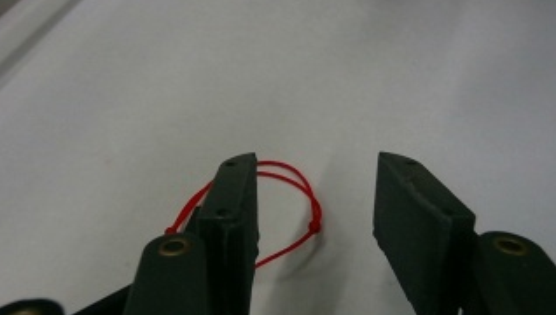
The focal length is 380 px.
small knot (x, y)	(315, 226)
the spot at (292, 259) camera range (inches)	5.2
